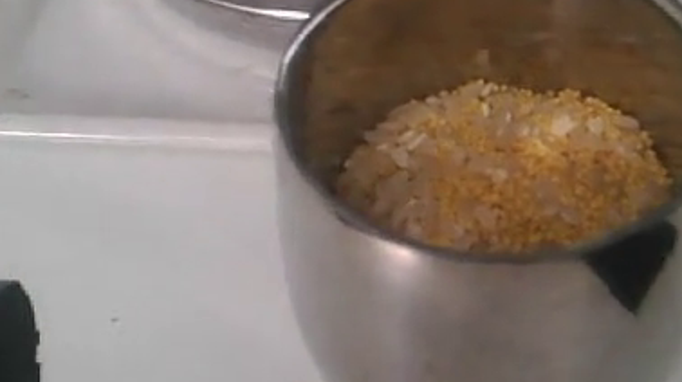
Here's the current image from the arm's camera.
Q1. If one sentence says the white tray @ 69,51 is not left of centre and another says the white tray @ 69,51 is not right of centre, which sentence is wrong, the first or the second?
A: the first
B: the second
A1. A

Q2. For a person standing where the camera is and facing the same way, which hand, right or left, is nearer to the white tray @ 69,51?
A: right
B: left
A2. B

